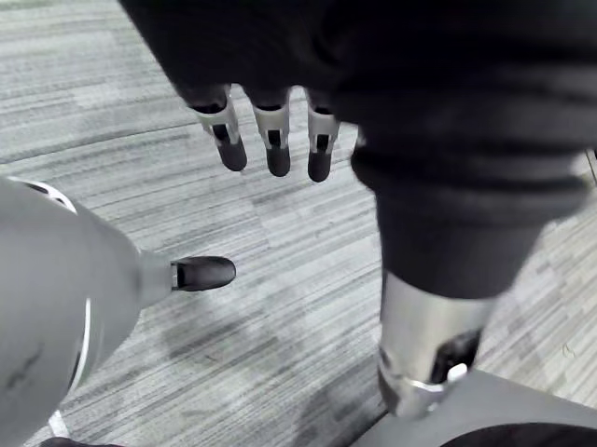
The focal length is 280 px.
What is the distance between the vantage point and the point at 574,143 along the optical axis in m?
0.06

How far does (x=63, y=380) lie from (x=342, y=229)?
0.60 metres

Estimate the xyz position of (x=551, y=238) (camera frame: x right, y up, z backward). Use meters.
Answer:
(0.818, -0.022, -0.939)

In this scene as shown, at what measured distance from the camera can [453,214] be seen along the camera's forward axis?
7.4cm

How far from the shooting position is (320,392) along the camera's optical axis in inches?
24.47

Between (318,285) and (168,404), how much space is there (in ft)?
1.20

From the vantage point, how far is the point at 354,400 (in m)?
0.65

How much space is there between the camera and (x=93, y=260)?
0.16 m

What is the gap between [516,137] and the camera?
0.07 meters

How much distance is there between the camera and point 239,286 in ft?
1.94

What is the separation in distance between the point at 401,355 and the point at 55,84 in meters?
0.72

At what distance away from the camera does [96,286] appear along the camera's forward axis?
158mm

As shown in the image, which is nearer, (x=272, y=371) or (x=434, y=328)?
(x=434, y=328)

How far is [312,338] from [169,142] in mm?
514

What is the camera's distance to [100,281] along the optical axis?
0.16 metres

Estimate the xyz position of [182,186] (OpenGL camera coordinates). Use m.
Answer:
(-0.250, 0.093, -0.575)

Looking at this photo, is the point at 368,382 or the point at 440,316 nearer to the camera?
the point at 440,316

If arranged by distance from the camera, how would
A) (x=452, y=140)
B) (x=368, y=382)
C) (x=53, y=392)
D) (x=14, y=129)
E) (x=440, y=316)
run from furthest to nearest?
(x=368, y=382) > (x=14, y=129) > (x=53, y=392) > (x=440, y=316) > (x=452, y=140)

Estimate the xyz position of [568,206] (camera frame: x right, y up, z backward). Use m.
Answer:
(0.065, 0.006, -0.070)

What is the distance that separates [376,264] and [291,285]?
22.9 cm

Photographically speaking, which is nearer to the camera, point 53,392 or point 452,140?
point 452,140

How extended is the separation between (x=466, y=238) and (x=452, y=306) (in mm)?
31

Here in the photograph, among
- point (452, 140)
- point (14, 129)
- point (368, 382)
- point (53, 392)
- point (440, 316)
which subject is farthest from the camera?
point (368, 382)
